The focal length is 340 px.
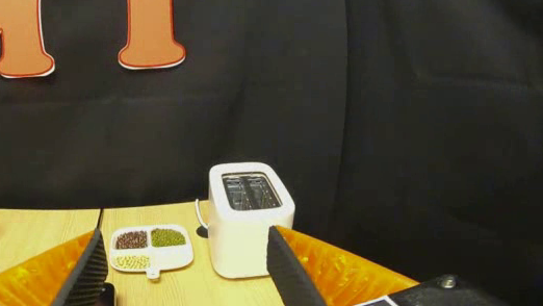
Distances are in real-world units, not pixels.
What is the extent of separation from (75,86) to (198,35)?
0.334m

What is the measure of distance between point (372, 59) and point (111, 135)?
716 millimetres

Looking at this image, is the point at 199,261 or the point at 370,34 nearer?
the point at 199,261

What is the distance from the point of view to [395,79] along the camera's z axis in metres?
0.804

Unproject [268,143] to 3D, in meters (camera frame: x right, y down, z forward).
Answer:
(-0.007, -0.030, 0.925)

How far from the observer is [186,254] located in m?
0.589

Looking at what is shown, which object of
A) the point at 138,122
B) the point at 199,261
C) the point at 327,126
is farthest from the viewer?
the point at 327,126

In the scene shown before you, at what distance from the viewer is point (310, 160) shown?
0.994 metres

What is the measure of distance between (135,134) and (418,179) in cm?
72.5

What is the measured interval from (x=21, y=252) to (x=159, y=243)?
0.294m

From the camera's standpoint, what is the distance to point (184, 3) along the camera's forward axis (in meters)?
0.704

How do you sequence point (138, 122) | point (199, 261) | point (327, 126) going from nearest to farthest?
point (199, 261)
point (138, 122)
point (327, 126)

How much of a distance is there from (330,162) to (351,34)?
429 millimetres

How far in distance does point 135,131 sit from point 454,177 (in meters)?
0.789

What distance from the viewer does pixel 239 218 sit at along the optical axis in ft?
1.561

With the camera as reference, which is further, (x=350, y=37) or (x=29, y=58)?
(x=350, y=37)

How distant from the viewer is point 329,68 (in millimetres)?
916

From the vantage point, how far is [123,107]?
0.737 m

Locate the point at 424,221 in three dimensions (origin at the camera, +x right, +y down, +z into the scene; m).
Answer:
(0.404, 0.213, 0.786)

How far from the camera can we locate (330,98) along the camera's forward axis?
0.949 metres

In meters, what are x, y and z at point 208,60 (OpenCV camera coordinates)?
(-0.151, -0.255, 0.779)

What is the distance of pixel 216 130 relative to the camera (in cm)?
85.4

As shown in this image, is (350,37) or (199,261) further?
(350,37)
